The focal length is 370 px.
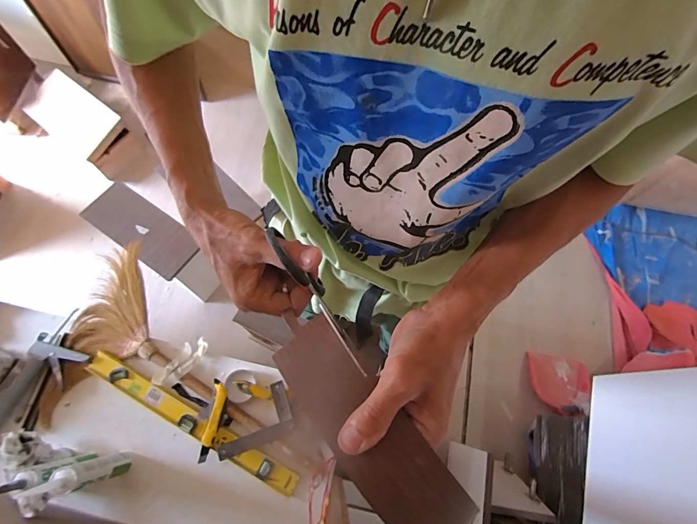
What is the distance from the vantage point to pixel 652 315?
1.889 m

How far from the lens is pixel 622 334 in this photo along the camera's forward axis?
1.868 m

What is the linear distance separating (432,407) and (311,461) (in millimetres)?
742

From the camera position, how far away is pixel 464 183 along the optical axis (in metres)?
0.243

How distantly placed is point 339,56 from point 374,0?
0.035 m

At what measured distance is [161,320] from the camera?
1.739 m

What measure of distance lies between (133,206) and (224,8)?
147.9 cm

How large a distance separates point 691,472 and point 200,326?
5.706 feet

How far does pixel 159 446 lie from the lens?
0.910 meters

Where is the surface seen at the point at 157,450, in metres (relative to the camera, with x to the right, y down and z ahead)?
(-0.473, 0.466, 0.904)

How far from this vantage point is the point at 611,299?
1982 mm

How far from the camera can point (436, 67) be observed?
0.620 feet

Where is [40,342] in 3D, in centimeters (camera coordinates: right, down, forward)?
(-79.5, 20.6, 94.4)

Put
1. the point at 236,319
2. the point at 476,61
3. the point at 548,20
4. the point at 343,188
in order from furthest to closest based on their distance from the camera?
the point at 236,319, the point at 343,188, the point at 476,61, the point at 548,20

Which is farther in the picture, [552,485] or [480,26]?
[552,485]

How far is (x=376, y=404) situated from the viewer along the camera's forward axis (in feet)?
0.788

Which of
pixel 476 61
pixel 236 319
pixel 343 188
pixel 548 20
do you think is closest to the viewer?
pixel 548 20

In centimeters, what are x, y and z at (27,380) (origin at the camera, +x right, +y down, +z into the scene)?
(-81.5, 30.0, 92.8)

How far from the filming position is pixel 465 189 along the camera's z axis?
0.247 meters

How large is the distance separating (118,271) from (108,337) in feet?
0.595

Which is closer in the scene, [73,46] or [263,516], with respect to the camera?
[263,516]

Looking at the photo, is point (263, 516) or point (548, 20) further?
point (263, 516)

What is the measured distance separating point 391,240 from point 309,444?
0.717 meters
